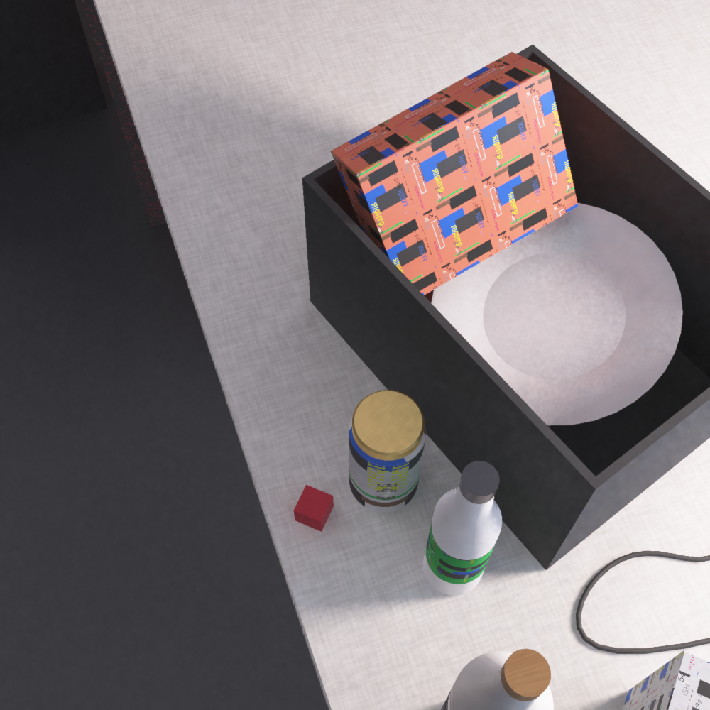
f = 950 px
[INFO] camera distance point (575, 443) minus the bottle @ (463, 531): 21.5 cm.
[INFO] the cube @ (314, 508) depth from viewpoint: 95.0 cm.
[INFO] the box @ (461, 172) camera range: 89.0 cm.
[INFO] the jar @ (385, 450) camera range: 85.4 cm.
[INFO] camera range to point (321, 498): 95.5 cm.
